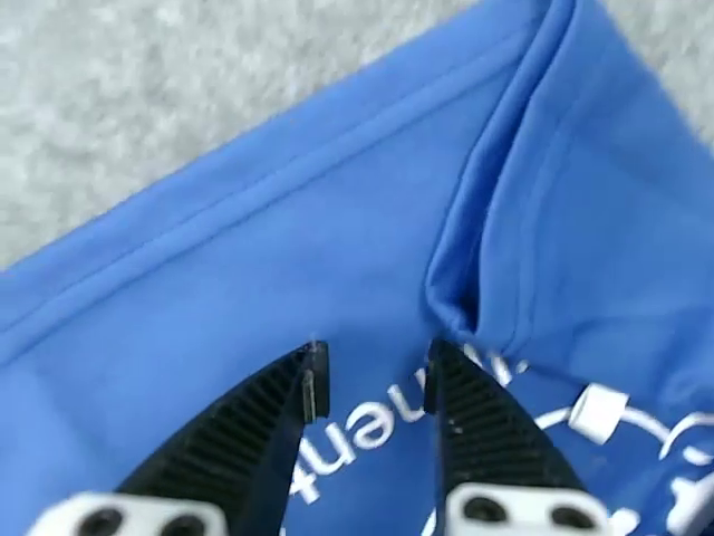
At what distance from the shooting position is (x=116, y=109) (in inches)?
4.50

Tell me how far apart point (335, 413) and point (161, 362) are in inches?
1.89

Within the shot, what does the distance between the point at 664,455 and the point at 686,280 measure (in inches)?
2.05

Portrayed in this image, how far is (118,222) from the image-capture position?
0.12 meters

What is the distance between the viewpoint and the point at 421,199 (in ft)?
0.43

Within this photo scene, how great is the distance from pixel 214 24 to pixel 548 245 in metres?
0.10

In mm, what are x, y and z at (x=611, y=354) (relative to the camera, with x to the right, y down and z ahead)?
(72, 25, 138)

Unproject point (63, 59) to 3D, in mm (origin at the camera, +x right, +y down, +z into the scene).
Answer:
(-61, -44, 110)

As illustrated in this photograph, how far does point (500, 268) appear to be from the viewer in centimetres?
12.8

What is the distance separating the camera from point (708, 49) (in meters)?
0.14

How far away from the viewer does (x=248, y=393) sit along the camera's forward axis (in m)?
0.10

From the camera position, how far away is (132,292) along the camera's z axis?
124mm

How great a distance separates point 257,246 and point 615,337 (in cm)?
9.8

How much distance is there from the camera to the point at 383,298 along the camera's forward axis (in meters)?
0.14

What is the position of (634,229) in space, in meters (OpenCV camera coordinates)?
(0.076, -0.009, 0.134)

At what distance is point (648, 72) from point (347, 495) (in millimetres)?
139

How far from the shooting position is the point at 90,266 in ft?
0.40

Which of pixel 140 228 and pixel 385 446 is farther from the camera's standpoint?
pixel 385 446

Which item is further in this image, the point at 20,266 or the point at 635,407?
the point at 635,407

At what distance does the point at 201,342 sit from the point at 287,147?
0.05 m
